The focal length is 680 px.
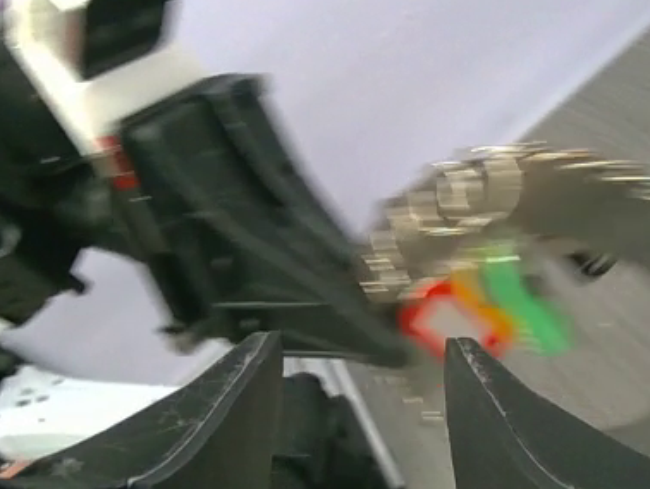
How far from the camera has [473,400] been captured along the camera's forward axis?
10.7cm

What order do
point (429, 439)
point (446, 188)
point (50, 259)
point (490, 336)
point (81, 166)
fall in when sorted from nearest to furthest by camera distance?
1. point (446, 188)
2. point (490, 336)
3. point (81, 166)
4. point (50, 259)
5. point (429, 439)

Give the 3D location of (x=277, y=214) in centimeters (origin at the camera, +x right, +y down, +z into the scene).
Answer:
(-1.7, -1.1, 25.3)

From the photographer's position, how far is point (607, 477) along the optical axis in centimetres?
6.9

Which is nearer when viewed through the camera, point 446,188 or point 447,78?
point 446,188

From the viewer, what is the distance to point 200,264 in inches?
10.21

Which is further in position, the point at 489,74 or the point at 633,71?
the point at 489,74

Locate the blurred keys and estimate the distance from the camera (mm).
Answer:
[478,302], 212 mm

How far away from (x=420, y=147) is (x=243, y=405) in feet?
2.33

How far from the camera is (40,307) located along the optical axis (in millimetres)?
374

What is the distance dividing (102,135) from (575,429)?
200mm

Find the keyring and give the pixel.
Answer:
(540, 312)

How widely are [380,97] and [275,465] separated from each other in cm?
43.0

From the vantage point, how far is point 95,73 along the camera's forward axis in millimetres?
242

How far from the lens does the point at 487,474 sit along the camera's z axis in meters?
0.09

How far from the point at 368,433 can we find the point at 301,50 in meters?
0.39

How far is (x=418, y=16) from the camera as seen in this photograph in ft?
2.35

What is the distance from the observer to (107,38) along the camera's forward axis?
0.23m

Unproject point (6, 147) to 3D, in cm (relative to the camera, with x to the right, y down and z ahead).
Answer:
(-13.5, -4.1, 29.7)
